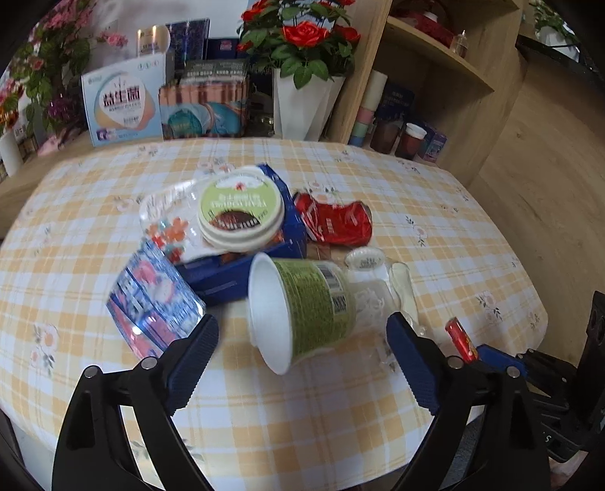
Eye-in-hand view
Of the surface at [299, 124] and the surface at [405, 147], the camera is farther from the surface at [405, 147].
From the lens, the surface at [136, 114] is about 409 mm away.
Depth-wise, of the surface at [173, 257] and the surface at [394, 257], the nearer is the surface at [173, 257].
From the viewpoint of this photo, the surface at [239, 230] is 198 mm away.
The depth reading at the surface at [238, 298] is 225 mm.
